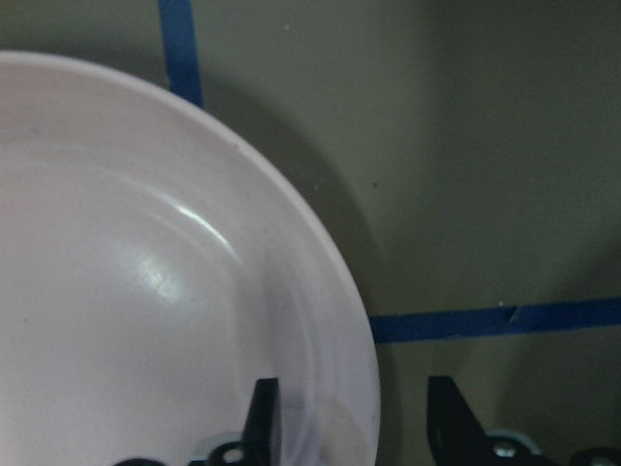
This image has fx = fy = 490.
What is the depth value of the point at (354, 377) (mm)? Reply in plain English. -> 159 mm.
What is the depth value of the point at (258, 297) (mm)? Reply in plain English. -> 168 mm.
What is the depth value of the point at (66, 444) (mm)? Reply in plain English. -> 182 mm.
What is the depth value of the point at (338, 234) (mm)? Reply in plain English. -> 168 mm.
What is the depth value of the point at (615, 361) (mm)? Reply in plain English. -> 174 mm.
